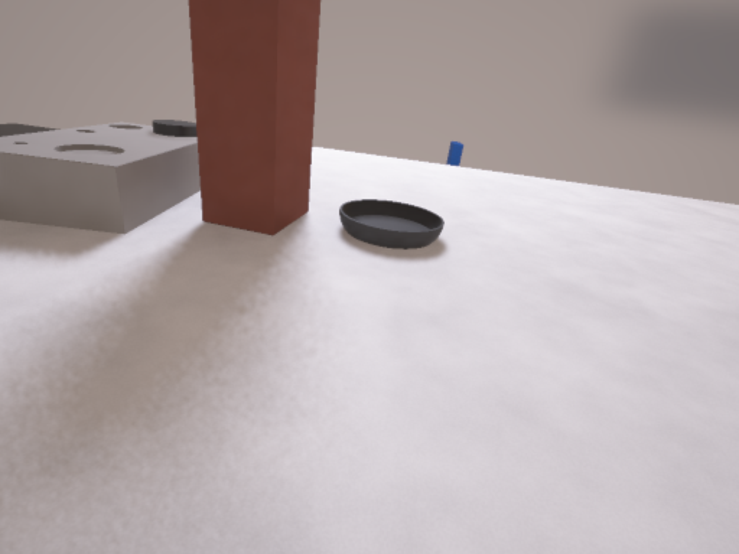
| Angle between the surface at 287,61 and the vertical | 0 deg |
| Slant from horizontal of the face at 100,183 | 90 deg |
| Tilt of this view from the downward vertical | 65 deg |
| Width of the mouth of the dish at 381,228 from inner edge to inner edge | 0.08 m |
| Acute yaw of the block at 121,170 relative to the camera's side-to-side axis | 90 deg |
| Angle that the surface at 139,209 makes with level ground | 90 deg |
